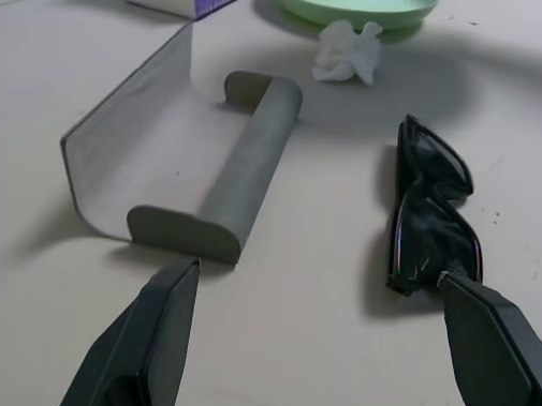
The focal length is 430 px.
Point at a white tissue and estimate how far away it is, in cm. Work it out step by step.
Pixel: (350, 54)
Opposite edges: (319, 49), (379, 54)
Span in the image = sqrt((379 - 319)^2 + (54 - 49)^2) = 60 px
Actual span ≈ 6.0 cm
Depth = focal length * actual span / span in the image = 430 * 6.0 / 60 = 43.0 cm
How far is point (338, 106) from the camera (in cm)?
36.7
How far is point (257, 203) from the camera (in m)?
0.259
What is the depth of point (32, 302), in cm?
21.6
